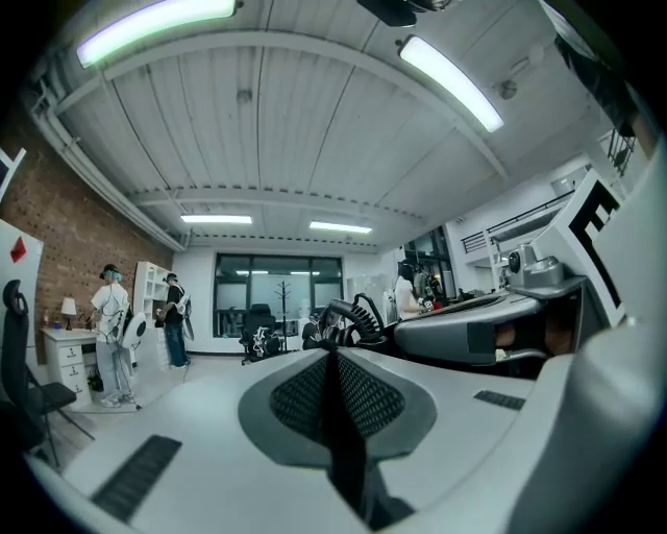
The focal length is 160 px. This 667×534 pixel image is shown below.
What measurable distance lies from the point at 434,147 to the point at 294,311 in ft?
13.547

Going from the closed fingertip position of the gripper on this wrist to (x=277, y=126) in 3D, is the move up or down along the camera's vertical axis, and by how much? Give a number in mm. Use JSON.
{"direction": "up", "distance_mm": 1584}

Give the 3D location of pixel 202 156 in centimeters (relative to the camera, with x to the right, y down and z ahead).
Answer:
(-165.6, -144.8, 142.7)

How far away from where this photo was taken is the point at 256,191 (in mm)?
2205

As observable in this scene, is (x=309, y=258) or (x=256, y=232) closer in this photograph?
(x=256, y=232)

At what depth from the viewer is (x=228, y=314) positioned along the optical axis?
11.288 ft

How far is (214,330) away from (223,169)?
3.496 m

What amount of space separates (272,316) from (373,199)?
2.750 meters

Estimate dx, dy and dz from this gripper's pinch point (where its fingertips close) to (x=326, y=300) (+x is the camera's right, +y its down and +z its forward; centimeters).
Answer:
(-14.4, 79.7, 410.1)

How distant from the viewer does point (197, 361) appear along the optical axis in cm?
245.6

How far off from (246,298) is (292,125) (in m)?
3.683

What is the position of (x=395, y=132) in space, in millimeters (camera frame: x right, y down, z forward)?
(722, -1550, 1388)

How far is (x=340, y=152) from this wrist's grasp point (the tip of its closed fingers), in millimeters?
2200

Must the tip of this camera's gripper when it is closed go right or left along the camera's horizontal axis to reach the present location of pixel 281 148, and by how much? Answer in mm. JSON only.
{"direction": "left", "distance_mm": 607}

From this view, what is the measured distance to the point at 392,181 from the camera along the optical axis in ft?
7.203

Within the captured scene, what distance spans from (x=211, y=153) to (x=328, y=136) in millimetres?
1485

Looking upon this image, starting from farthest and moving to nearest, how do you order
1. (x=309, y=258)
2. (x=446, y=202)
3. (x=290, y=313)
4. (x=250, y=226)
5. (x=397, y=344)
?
(x=309, y=258) → (x=290, y=313) → (x=250, y=226) → (x=446, y=202) → (x=397, y=344)

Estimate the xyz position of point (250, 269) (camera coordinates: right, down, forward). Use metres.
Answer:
(-2.126, 0.003, 3.881)

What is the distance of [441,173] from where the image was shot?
6.237 feet

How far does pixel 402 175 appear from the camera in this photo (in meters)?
2.049

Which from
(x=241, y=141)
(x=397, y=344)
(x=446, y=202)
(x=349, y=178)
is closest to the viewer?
(x=397, y=344)

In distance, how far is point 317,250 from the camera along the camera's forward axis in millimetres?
4351

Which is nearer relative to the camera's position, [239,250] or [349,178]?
[349,178]

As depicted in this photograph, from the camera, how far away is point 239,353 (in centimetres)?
316.8

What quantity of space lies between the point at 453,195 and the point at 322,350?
11.507ft

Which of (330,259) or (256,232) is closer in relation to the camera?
(256,232)

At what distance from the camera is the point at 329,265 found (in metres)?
4.551
